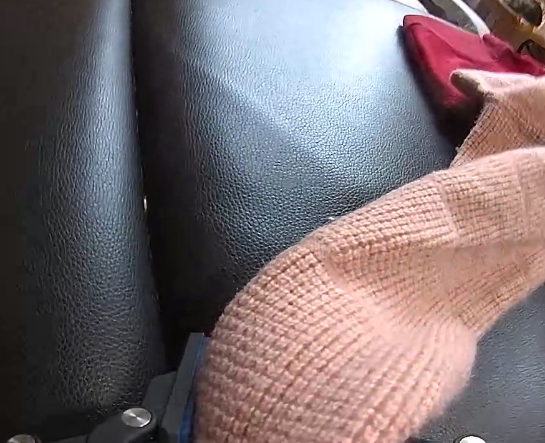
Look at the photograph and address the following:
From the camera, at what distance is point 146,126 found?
187 millimetres

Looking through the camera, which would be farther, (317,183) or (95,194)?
(317,183)

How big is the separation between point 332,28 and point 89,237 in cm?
27.9

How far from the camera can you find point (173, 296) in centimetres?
14.3

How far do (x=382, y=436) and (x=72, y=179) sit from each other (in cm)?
15.2

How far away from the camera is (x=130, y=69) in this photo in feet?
0.694

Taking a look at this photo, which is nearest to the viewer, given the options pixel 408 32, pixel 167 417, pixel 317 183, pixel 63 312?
pixel 167 417

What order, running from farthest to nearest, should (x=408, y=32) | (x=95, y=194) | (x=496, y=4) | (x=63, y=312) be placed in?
(x=496, y=4)
(x=408, y=32)
(x=95, y=194)
(x=63, y=312)

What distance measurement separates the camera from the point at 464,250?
11.8 centimetres

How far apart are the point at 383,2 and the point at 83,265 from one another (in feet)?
1.465

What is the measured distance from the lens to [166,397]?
3.32 inches

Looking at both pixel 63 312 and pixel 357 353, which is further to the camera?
pixel 63 312

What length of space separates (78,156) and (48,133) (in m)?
0.025

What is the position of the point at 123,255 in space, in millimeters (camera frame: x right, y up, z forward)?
(-57, -13, 141)

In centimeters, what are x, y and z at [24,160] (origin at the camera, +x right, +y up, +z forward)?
(-11.3, 3.0, 15.0)

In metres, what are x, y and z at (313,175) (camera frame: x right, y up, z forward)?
(0.021, 0.024, 0.198)

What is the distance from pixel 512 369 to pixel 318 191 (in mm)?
145

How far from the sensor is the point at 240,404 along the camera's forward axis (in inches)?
3.02

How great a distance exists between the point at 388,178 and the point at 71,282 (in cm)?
17.2

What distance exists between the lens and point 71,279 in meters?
0.125

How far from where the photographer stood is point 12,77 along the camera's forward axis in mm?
177

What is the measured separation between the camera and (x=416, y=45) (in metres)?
0.333

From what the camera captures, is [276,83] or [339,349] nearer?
[339,349]
